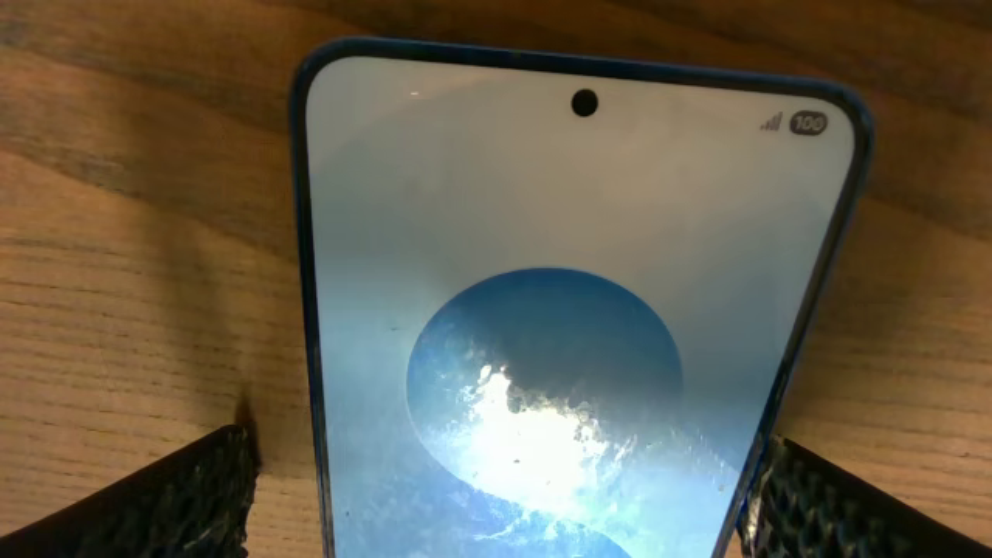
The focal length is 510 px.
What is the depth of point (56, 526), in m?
0.060
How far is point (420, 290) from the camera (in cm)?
8.0
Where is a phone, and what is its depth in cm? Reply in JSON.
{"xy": [574, 216], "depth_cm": 7.5}
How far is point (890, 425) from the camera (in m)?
0.091
